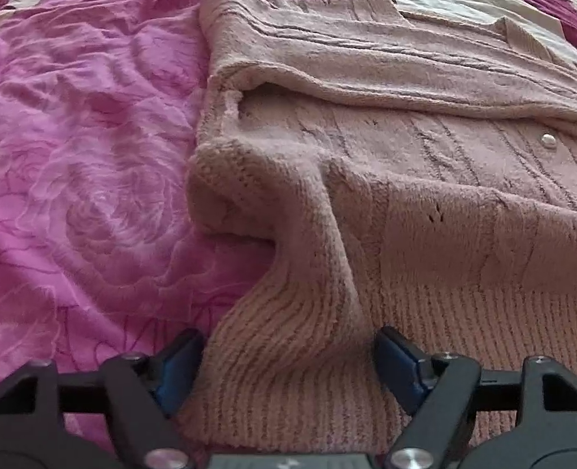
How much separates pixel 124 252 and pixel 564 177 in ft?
0.854

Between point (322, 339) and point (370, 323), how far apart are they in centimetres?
2.7

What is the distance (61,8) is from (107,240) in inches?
11.99

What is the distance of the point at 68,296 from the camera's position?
0.148m

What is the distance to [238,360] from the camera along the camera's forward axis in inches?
5.15

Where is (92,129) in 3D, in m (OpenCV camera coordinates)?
(-0.111, -0.060, 0.216)

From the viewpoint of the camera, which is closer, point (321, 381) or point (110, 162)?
point (321, 381)

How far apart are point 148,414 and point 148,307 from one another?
8.3 centimetres

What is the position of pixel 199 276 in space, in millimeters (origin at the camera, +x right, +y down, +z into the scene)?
(-34, 16, 159)

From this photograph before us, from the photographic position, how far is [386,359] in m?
0.121

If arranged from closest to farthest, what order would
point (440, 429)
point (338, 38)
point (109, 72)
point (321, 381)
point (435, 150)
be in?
point (440, 429)
point (321, 381)
point (435, 150)
point (109, 72)
point (338, 38)

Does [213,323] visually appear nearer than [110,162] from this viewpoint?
Yes

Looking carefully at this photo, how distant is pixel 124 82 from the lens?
243mm

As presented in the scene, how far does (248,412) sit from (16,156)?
7.20 inches

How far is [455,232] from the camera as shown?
0.156m

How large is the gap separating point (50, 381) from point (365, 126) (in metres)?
0.210

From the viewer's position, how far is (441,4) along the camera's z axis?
17.40 inches

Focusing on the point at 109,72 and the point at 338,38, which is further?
the point at 338,38

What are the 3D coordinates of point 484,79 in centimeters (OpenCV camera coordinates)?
(15.0, -11.8, 28.2)

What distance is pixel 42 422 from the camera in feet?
0.202

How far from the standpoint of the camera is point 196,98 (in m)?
0.233

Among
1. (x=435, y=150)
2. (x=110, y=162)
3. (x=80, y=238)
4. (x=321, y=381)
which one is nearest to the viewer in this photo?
(x=321, y=381)

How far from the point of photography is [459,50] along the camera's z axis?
318 mm
